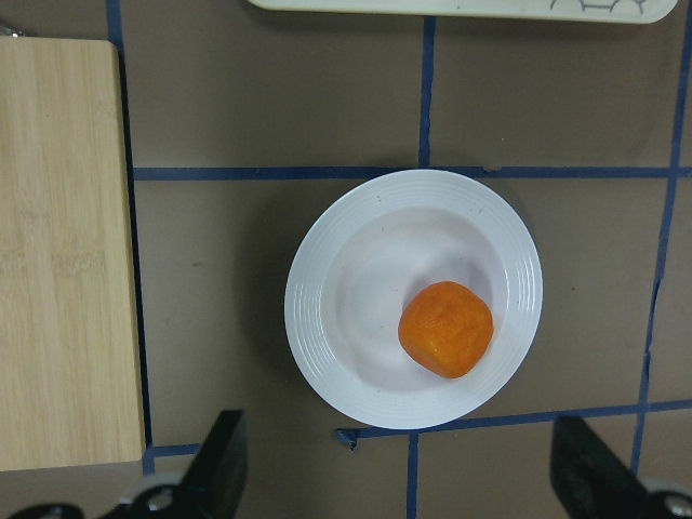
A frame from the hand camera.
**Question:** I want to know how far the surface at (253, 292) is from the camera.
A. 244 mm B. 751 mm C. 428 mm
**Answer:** C. 428 mm

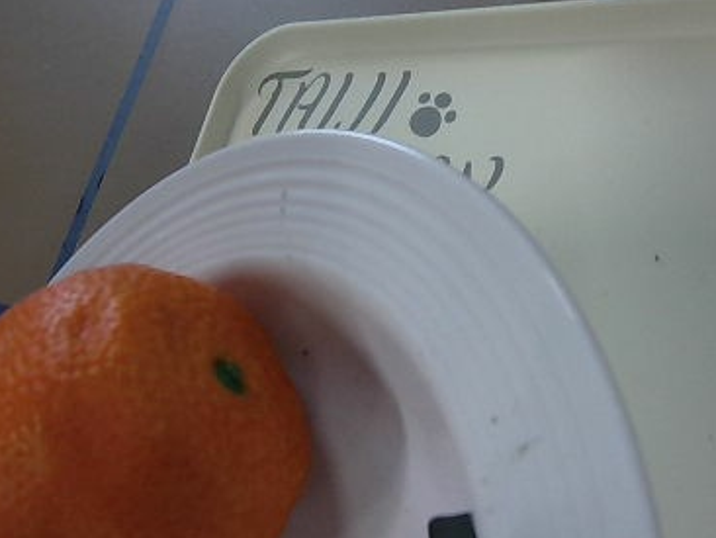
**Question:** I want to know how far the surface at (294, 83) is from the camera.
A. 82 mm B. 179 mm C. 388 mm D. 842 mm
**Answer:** C. 388 mm

